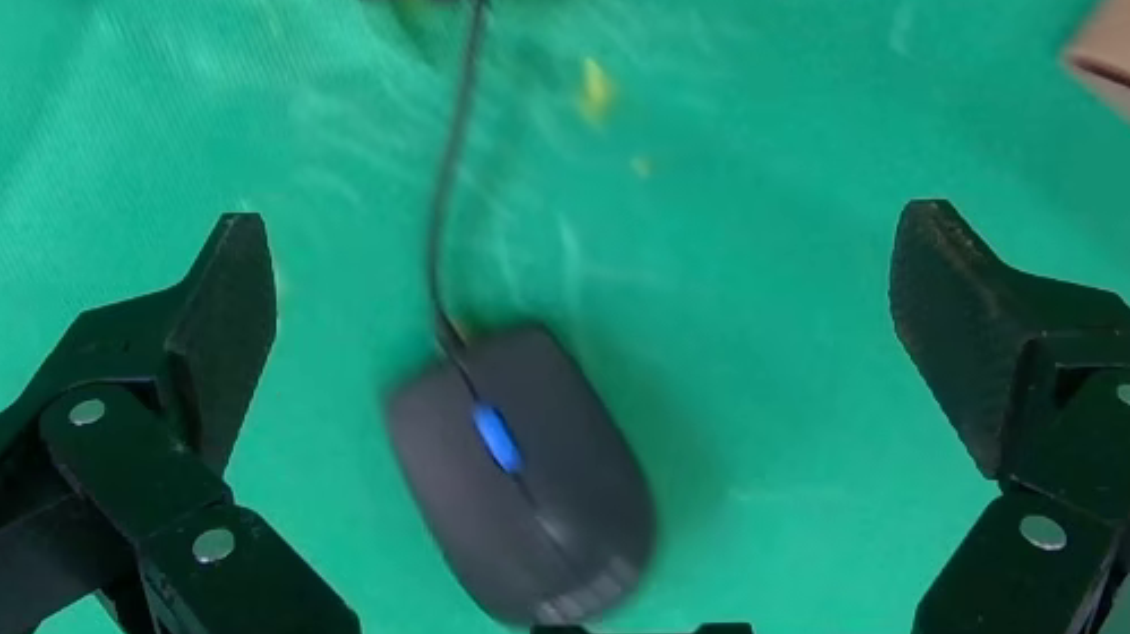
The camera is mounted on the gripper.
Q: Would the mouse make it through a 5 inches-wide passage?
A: Yes.
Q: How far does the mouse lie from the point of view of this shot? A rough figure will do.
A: About 11 inches.
